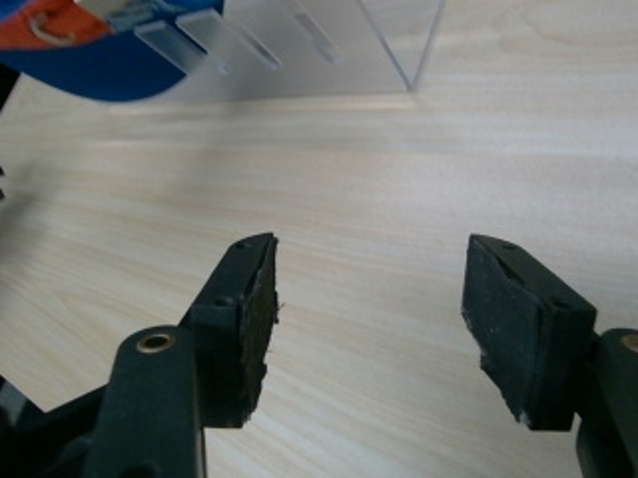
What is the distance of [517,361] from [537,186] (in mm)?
107

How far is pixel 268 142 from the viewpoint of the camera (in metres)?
0.253

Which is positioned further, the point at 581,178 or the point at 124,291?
the point at 124,291

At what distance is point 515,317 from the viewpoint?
0.075m

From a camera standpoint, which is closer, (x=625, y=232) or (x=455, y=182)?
(x=625, y=232)

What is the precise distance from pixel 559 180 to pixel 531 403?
4.42 inches

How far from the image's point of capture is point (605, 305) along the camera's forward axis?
0.136 meters

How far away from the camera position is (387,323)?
17.4 centimetres

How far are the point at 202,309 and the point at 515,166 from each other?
5.61 inches

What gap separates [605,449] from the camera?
6.1 cm

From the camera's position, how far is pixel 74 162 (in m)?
0.380

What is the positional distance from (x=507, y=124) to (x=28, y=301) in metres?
0.352

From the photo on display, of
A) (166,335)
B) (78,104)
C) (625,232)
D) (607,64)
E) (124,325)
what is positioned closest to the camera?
(166,335)

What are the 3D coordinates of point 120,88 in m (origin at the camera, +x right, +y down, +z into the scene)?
(-0.116, -0.088, 0.256)

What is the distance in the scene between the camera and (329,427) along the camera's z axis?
0.172 meters

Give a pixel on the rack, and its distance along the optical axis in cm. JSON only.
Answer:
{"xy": [329, 46], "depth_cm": 19.4}

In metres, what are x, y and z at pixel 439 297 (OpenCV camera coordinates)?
(0.047, 0.023, 0.167)

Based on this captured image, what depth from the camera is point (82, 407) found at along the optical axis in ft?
0.213
